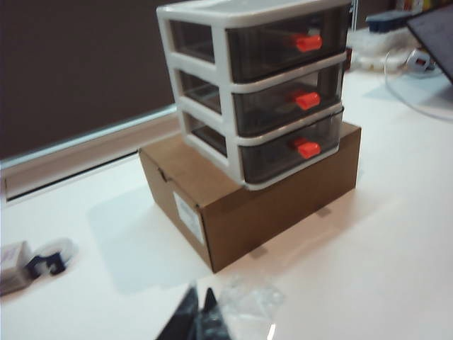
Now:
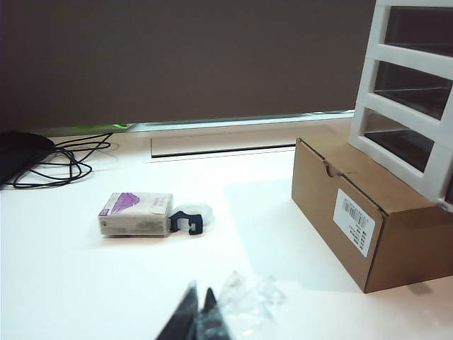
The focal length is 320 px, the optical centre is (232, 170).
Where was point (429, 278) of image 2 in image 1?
[265, 240]
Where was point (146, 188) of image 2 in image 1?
[2, 239]
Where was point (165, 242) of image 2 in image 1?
[28, 292]
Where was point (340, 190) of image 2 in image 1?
[174, 192]
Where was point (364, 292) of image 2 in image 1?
[214, 272]
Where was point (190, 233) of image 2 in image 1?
[53, 273]
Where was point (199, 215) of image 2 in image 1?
[58, 254]
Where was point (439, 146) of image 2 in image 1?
[228, 139]
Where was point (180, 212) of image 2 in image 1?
[36, 257]
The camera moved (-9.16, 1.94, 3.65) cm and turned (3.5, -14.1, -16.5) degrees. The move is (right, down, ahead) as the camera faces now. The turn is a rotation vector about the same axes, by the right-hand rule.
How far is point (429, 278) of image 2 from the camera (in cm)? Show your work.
Match in image 1: (265, 240)
Lens distortion: small
Without the rotation = (265, 240) rotated by (-3.5, 14.1, 16.5) degrees = (322, 283)
Shift in x = 322 - 429 = -107 px
Pixels from centre = 322 - 232 = 90 px
Depth = (focal length * move right - pixels from centre * move ahead) / shift = (320 * (-9.16) - 90 * 3.65) / (-107) = (-2931.2 - 328.5) / (-107) = -3259.7 / (-107) = 30.5 cm
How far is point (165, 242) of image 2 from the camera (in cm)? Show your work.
Match in image 1: (28, 292)
Lens distortion: small
Without the rotation = (28, 292) rotated by (-3.5, 14.1, 16.5) degrees = (97, 252)
Shift in x = 97 - 165 = -68 px
Pixels from centre = 97 - 232 = -135 px
Depth = (focal length * move right - pixels from centre * move ahead) / shift = (320 * (-9.16) - (-135) * 3.65) / (-68) = (-2931.2 - (-492.75)) / (-68) = -2438.45 / (-68) = 35.9 cm
